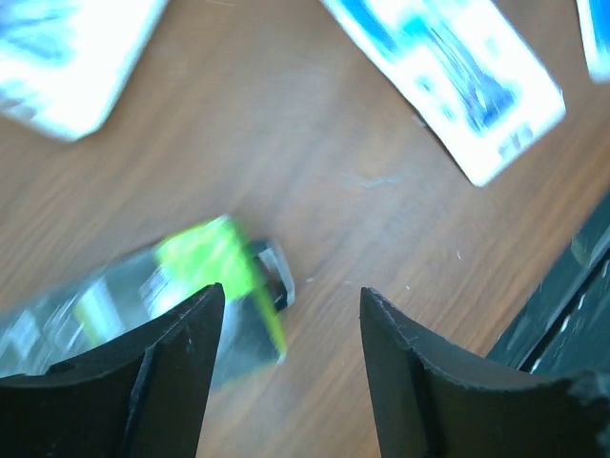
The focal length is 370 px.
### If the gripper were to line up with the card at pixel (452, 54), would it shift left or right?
Going by the photo, right.

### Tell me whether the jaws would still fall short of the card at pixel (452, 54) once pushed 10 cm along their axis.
yep

